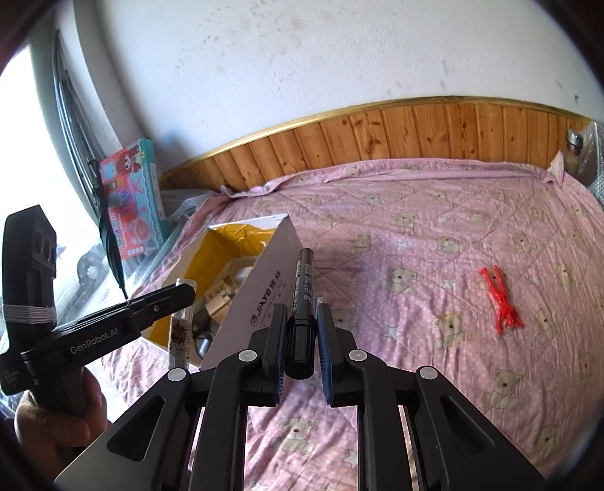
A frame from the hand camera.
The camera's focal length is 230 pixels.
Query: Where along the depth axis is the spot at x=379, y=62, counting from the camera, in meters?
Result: 0.432 m
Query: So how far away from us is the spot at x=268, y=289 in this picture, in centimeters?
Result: 36.3 cm
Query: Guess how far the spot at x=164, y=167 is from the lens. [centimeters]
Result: 98.2 cm
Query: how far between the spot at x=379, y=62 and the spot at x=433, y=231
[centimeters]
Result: 45.6 cm
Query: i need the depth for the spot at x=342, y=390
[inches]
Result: 2.7 in
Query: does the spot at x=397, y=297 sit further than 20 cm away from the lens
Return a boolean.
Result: True
